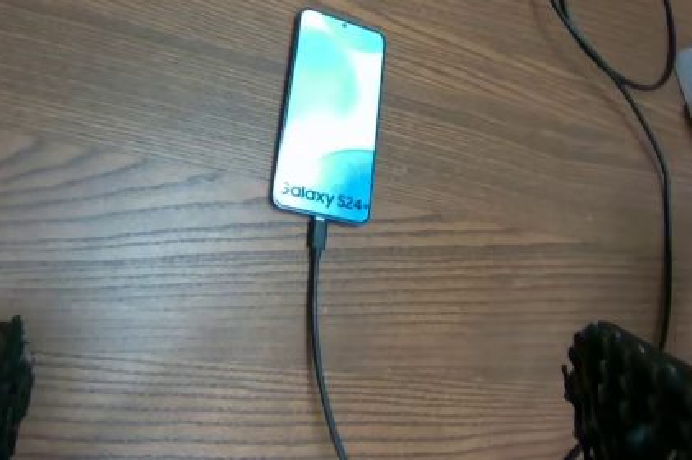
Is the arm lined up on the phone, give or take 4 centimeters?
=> Nope.
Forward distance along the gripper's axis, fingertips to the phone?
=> 28.9 centimeters.
